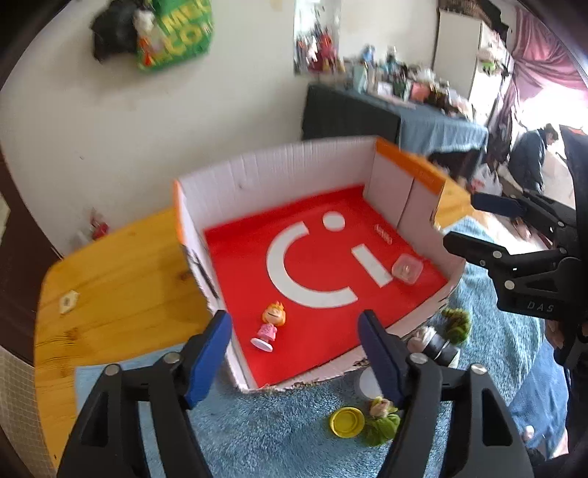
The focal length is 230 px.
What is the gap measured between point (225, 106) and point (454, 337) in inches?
47.27

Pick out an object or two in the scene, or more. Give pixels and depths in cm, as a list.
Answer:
- figurine (270, 325): 21.2 cm
- box (279, 173): 27.1 cm
- cap (347, 423): 15.9 cm
- mat (279, 434): 15.4 cm
- table (118, 279): 26.6 cm

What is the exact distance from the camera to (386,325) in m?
0.224

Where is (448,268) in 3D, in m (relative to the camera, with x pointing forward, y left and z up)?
(0.250, -0.206, -0.020)

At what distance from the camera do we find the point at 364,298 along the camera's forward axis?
0.807ft

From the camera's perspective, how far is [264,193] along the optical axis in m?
0.282

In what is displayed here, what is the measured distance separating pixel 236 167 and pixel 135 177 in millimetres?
1100

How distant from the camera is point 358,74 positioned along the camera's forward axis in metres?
0.859

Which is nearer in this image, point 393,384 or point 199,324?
point 393,384

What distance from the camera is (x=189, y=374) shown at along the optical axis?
0.064 metres

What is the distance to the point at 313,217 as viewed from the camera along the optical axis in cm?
33.0

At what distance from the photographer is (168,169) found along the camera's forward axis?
3.303 ft

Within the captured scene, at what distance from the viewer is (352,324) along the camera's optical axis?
0.226 m

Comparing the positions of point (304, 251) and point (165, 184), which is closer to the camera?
point (304, 251)

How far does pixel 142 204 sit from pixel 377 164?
1274mm

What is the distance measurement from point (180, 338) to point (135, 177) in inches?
45.11

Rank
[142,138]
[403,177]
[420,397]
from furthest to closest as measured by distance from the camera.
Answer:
[142,138] > [403,177] > [420,397]

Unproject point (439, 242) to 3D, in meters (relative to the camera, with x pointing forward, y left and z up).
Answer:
(0.258, -0.196, 0.015)
